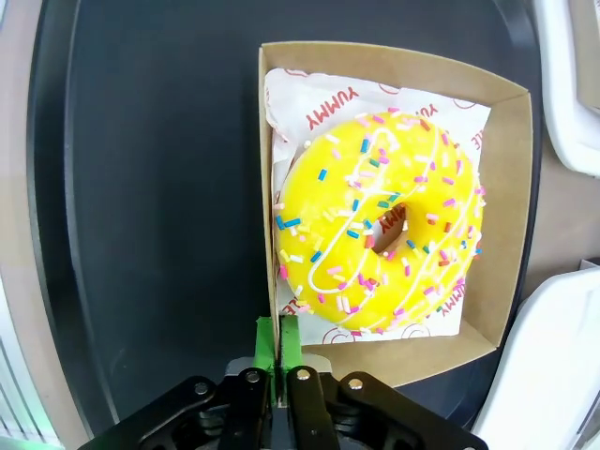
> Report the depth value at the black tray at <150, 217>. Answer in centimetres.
13.7 cm from the camera.
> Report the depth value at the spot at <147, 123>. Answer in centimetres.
12.8 cm from the camera.
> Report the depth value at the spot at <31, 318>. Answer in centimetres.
12.8 cm from the camera.
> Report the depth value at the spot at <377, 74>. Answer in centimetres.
12.0 cm from the camera.
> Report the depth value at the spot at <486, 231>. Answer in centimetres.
15.6 cm from the camera.
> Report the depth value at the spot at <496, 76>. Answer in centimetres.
11.5 cm from the camera.
